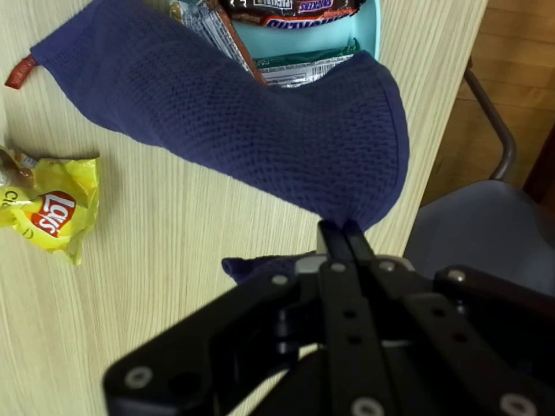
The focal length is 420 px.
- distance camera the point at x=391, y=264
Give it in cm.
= 13.0
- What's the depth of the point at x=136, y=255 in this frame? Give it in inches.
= 20.5
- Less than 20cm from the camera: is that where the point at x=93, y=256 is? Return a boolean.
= false
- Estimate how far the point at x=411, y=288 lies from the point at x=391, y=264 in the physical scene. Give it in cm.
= 1.3
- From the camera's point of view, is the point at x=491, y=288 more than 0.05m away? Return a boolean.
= true
